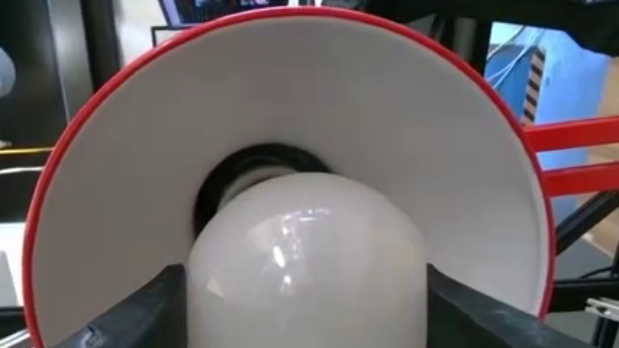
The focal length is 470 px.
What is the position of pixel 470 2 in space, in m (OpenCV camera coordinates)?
(0.173, -0.186, 0.545)

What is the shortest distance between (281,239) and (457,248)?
68mm

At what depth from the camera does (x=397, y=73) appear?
12.4cm

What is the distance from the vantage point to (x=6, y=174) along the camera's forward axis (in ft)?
9.804

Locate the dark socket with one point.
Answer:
[251,155]

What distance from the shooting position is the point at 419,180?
0.470 ft

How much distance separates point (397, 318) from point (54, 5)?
3.186m

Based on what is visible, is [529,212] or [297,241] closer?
[297,241]

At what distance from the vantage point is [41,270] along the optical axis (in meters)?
0.114

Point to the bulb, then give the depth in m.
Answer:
(306, 305), 0.092 m

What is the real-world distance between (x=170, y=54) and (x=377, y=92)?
2.15 inches

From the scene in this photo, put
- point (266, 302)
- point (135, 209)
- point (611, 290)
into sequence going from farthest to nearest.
point (611, 290)
point (135, 209)
point (266, 302)

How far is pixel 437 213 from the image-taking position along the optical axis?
5.68 inches

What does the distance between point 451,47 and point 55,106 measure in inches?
106.41

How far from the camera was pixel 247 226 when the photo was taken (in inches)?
3.93

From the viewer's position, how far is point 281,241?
9.7 cm

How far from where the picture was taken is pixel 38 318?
11.4 centimetres

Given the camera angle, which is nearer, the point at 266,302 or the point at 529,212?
the point at 266,302

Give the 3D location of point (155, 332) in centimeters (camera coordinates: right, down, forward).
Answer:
(-2.5, 2.6, 7.3)
